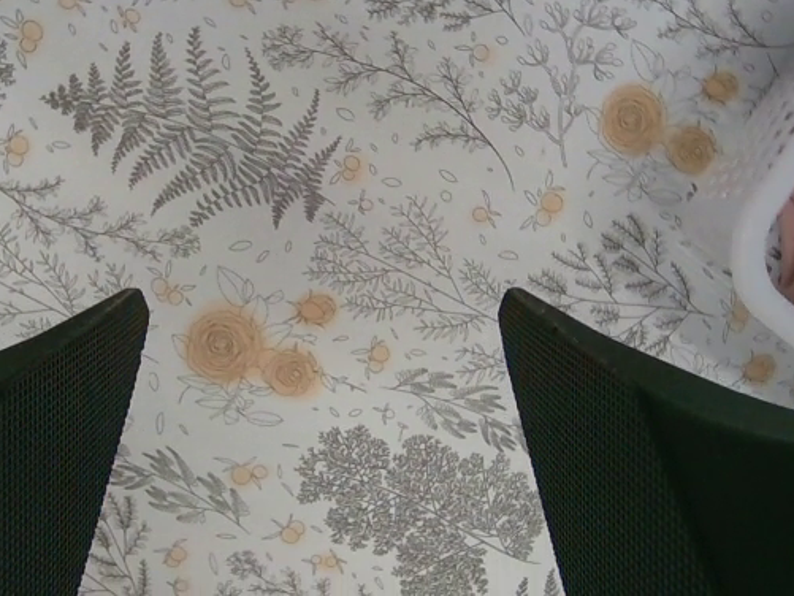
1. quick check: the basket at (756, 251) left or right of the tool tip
The side of the gripper that the basket at (756, 251) is on is the right.
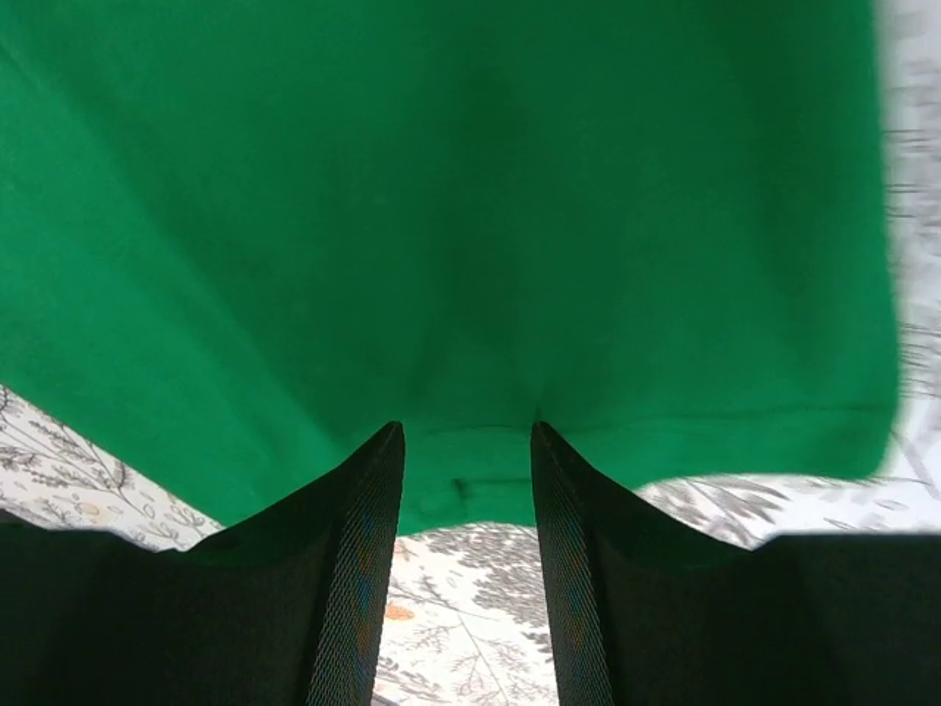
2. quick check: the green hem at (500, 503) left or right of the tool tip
The side of the gripper that the green hem at (500, 503) is on is the right.
